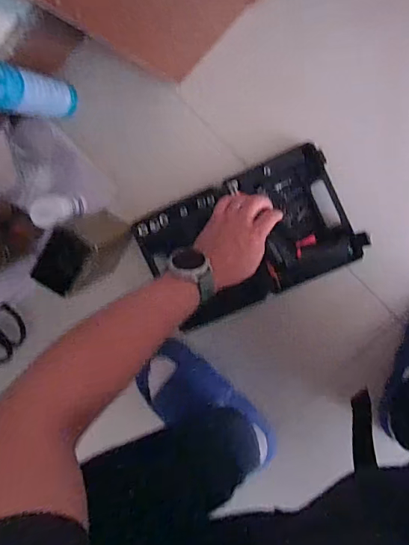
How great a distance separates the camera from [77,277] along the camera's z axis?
0.686 metres

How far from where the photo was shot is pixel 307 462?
74.7cm

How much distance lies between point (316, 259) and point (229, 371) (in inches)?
10.16

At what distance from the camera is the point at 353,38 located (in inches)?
24.30

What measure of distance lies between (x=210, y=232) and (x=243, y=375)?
314 millimetres

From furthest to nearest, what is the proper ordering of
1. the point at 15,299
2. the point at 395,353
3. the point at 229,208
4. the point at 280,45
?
the point at 15,299 → the point at 395,353 → the point at 280,45 → the point at 229,208

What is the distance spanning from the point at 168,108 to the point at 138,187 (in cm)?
14.7

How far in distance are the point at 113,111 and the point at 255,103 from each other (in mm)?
244

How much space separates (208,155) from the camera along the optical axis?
2.325ft

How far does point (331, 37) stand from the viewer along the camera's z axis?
62.3 cm

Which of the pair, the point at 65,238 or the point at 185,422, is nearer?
the point at 65,238

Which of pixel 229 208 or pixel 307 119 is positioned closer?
pixel 229 208

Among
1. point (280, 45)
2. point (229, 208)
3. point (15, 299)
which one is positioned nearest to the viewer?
point (229, 208)

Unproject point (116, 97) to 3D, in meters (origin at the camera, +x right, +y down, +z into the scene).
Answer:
(-0.147, -0.298, 0.685)

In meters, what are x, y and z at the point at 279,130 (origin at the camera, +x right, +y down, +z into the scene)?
(0.137, -0.259, 0.713)

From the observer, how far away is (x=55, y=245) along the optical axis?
2.170ft

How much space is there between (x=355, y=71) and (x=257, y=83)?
171 millimetres

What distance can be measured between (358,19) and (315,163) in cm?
25.0

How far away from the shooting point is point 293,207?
67.3 centimetres

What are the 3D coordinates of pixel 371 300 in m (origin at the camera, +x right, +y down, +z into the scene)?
(0.290, 0.047, 0.706)

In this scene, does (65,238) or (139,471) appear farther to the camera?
(139,471)

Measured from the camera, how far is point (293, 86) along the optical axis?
0.675 m

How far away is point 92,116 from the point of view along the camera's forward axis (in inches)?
27.48
